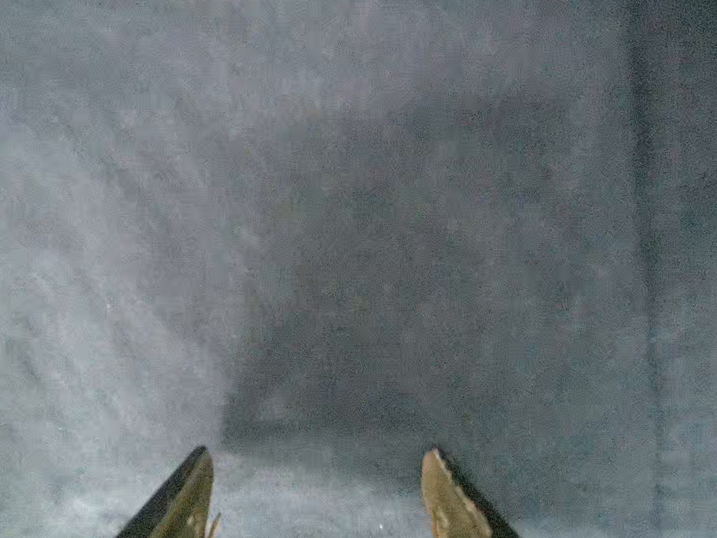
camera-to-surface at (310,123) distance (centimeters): 8
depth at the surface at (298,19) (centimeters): 8
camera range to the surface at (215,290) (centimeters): 9
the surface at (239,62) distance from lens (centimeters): 8
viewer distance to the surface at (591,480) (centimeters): 9
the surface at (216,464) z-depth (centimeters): 10
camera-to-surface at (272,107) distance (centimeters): 8
